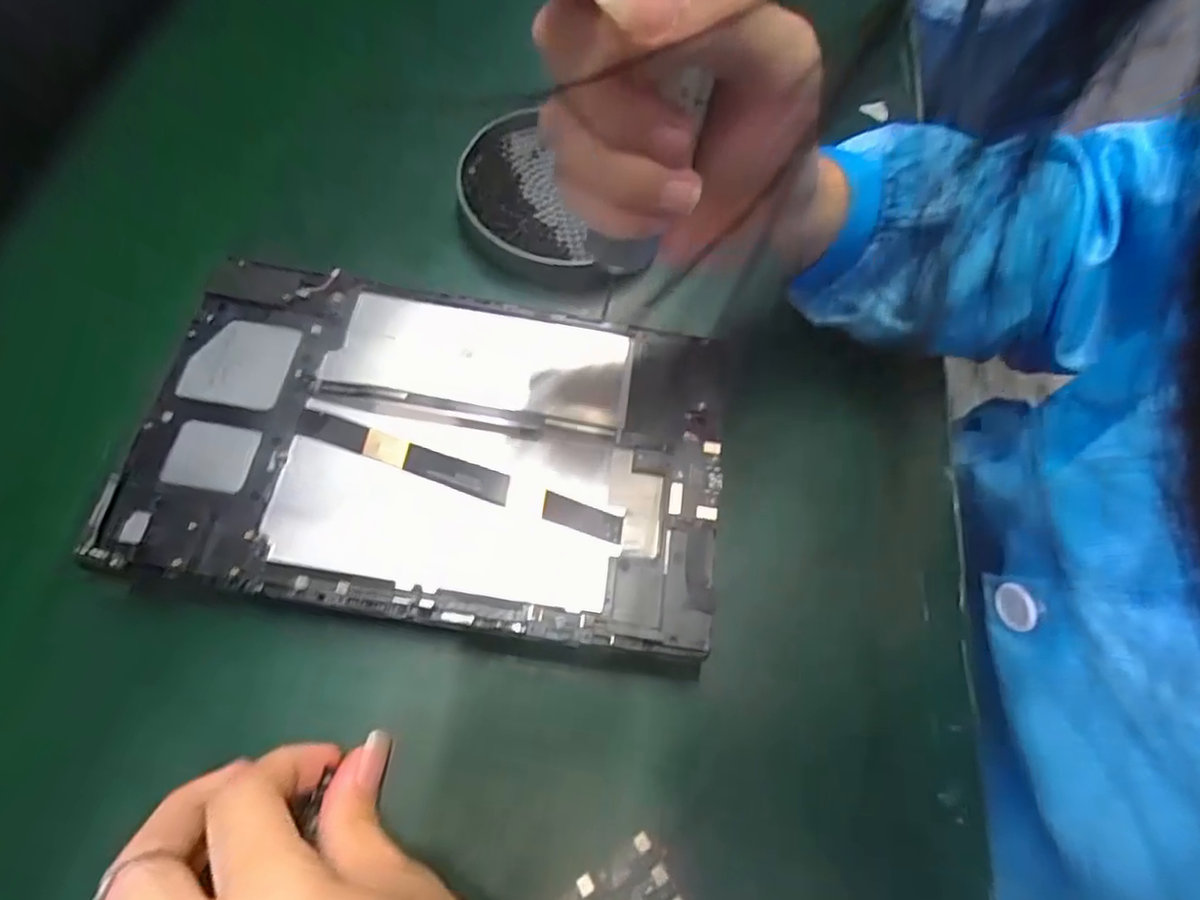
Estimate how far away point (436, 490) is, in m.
0.275
